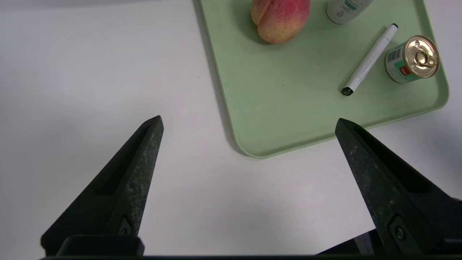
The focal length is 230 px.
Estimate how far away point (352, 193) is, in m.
0.326
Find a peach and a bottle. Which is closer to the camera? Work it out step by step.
Peach: at (279, 15), depth ≈ 26.0 cm
Bottle: at (344, 15), depth ≈ 33.1 cm
Compare the depths: 26.0 < 33.1
Closer: peach
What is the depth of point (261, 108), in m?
0.305
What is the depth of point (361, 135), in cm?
10.4
